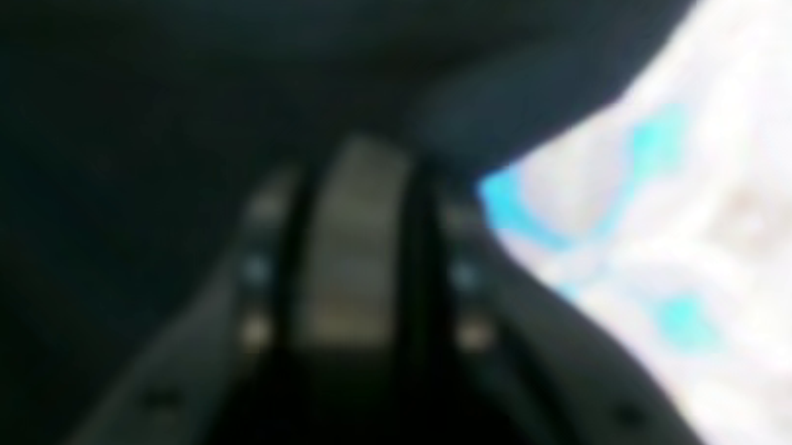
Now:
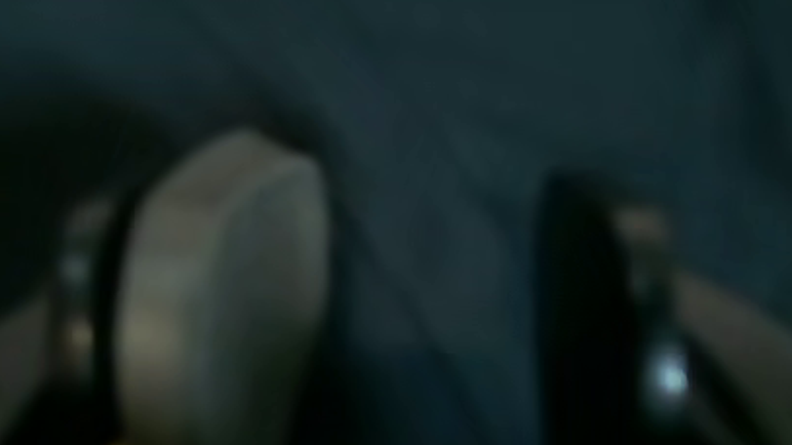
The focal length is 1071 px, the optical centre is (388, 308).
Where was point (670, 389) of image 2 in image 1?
on the gripper
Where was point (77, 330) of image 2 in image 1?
on the gripper
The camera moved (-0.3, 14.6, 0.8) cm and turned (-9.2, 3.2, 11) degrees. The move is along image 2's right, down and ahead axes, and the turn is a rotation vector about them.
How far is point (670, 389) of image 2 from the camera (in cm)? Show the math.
In image 1: it moves with the camera, so can't triangulate
Depth ≈ 8.6 cm
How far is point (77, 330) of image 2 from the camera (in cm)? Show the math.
In image 1: it moves with the camera, so can't triangulate
Depth ≈ 8.9 cm
